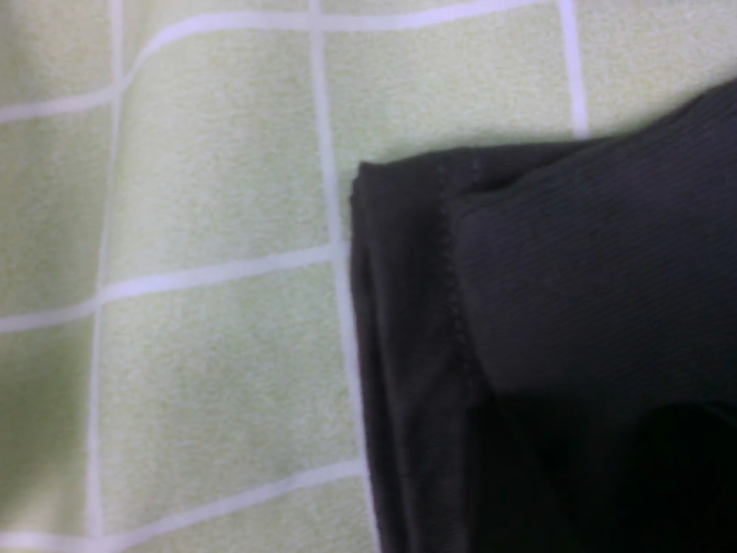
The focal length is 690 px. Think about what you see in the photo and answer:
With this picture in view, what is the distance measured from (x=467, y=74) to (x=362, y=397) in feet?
0.190

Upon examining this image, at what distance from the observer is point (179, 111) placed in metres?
0.107

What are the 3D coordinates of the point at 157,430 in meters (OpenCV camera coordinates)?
(-0.033, 0.024, 0.106)

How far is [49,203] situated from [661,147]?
0.104m

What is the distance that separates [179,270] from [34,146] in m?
0.039

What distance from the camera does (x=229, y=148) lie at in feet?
0.357

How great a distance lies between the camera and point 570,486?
0.115m

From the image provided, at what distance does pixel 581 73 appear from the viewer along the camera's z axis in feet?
0.398

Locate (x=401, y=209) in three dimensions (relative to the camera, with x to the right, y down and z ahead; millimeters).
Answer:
(5, -11, 114)

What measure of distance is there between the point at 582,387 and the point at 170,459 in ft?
0.219

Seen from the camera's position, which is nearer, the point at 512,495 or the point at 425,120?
the point at 512,495

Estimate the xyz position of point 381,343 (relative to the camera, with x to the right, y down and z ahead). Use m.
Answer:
(0.002, 0.011, 0.114)

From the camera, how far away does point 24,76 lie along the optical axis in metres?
0.121

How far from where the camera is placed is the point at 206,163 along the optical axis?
0.353ft

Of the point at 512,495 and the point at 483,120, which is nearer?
the point at 512,495

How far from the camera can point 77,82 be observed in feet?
0.395

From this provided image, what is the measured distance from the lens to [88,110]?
0.391 ft

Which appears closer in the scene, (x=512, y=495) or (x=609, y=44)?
(x=512, y=495)

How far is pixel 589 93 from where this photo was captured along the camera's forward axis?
0.398ft
